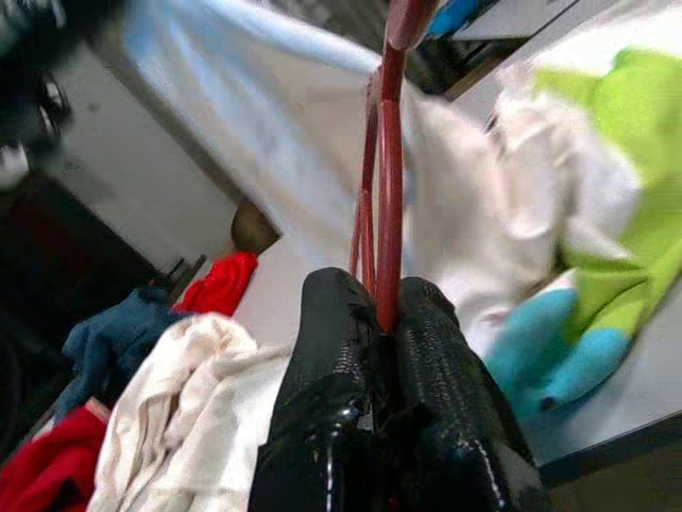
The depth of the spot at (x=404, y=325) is 8 centimetres.
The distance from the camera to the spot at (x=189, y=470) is 36 centimetres.
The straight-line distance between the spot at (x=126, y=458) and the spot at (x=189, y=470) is 15 centimetres.
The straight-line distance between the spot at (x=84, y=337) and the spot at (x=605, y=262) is 64 centimetres.
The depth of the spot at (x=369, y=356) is 6 centimetres.
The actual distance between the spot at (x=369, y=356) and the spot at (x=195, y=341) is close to 52 centimetres.
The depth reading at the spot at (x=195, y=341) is 54 centimetres.
